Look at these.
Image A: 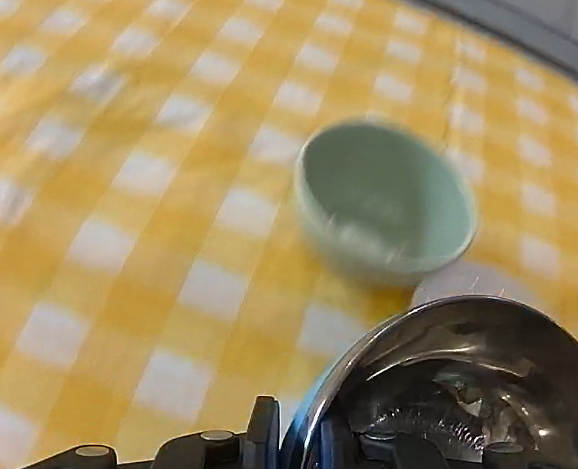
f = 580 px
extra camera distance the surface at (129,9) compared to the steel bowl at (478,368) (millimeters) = 227
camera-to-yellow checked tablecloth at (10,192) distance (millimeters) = 287
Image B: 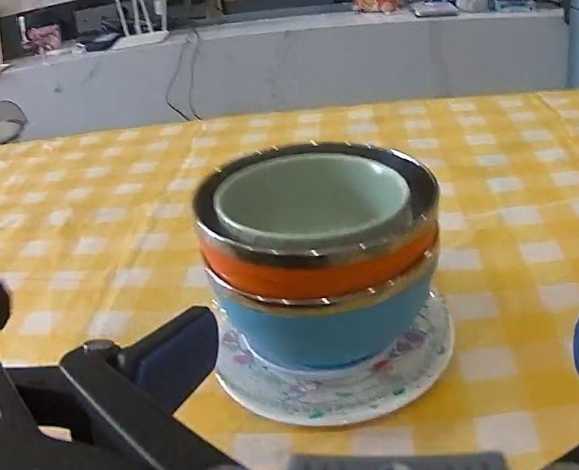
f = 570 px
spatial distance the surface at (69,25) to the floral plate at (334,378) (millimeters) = 2180
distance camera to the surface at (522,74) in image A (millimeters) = 491
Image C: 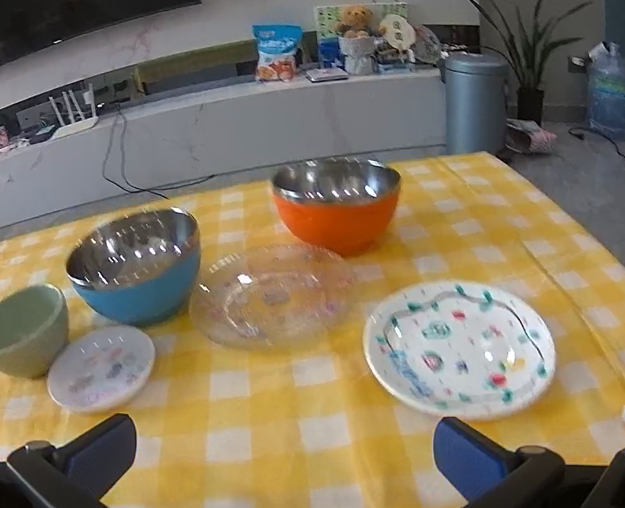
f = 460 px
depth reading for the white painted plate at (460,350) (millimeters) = 322
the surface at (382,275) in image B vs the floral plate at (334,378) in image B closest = surface at (382,275) in image B
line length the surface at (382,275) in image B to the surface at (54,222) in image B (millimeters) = 418
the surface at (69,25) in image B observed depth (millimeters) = 2057
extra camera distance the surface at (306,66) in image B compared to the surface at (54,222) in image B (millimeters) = 1260
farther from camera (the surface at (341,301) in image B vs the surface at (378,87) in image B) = surface at (378,87) in image B
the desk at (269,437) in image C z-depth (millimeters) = 276
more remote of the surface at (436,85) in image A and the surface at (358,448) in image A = surface at (436,85) in image A
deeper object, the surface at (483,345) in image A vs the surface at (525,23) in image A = surface at (525,23) in image A
